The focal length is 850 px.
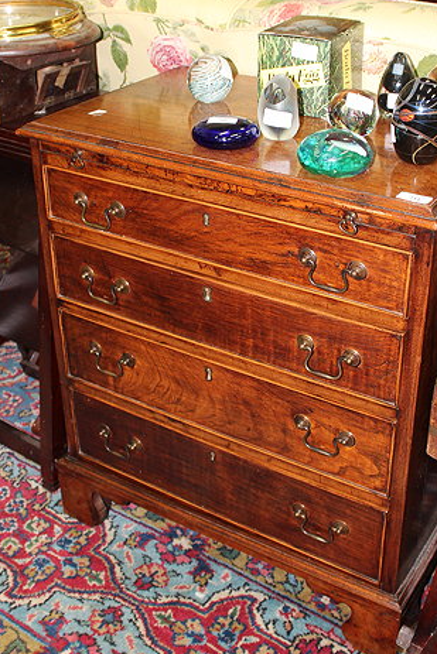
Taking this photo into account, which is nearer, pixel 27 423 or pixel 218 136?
pixel 218 136

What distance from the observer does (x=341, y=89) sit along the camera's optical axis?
1616mm

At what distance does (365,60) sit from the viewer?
1.77 meters

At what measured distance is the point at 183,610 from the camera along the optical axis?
191 cm

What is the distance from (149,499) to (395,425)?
705 mm

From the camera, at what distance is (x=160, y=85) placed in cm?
188

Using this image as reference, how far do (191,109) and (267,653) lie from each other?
113cm

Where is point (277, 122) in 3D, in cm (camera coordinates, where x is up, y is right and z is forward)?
(37, 11, 151)

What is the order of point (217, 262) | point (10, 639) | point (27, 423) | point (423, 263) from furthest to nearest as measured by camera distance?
point (27, 423) → point (10, 639) → point (217, 262) → point (423, 263)

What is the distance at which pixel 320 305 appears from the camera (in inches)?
57.7

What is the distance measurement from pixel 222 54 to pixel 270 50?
1.29 ft

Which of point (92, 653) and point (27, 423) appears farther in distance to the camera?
point (27, 423)

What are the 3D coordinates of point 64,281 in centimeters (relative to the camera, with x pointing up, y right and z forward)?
(10, -33, 187)

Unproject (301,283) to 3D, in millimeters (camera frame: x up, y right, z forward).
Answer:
(76, 144, 1470)

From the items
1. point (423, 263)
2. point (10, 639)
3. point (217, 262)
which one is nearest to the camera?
point (423, 263)

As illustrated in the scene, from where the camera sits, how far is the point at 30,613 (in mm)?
1912

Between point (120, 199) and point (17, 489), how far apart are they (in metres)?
0.98

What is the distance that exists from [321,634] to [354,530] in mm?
320

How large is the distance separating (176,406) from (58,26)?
0.90m

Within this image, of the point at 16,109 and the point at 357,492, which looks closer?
the point at 357,492

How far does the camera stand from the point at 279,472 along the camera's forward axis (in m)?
1.70

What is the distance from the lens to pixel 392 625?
1.68 meters

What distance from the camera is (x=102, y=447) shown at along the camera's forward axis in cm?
203
